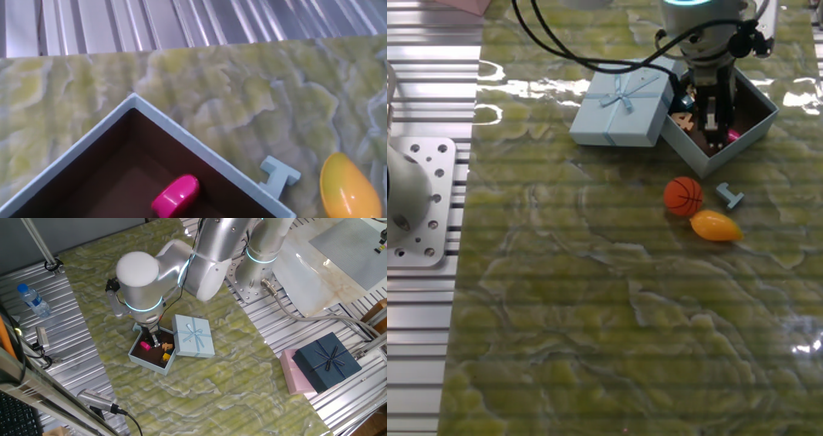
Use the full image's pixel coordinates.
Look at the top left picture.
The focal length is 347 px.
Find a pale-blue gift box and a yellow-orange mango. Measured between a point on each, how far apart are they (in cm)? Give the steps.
Pale-blue gift box: at (48, 171), depth ≈ 22.8 cm
Yellow-orange mango: at (348, 192), depth ≈ 29.8 cm
Difference across the image ≈ 23.3 cm
Depth difference = 29.8 − 22.8 = 7.0 cm
Total distance = √(difference across the image² + depth difference²) = √(23.3² + 7.0²) = 24.3 cm
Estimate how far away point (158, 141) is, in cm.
28.5
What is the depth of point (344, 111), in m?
0.38
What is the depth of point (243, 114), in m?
0.36
